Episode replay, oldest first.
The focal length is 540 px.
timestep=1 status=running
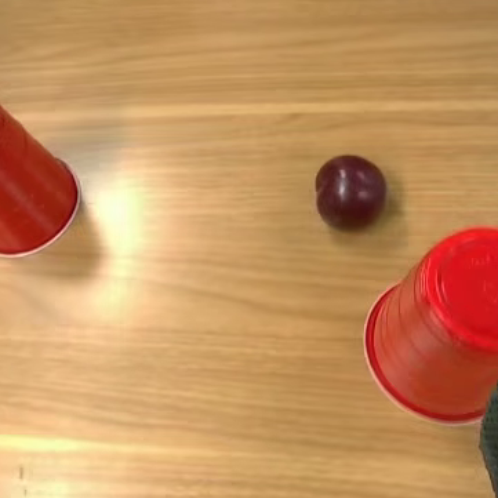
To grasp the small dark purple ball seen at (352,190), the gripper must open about 1.9 inches.
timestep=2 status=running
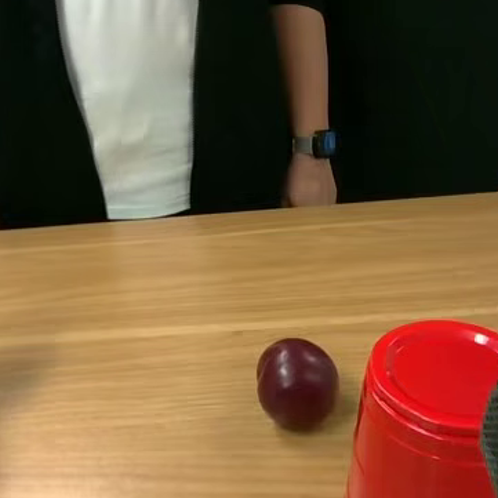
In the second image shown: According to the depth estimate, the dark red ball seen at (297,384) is 12.4 inches from the camera.
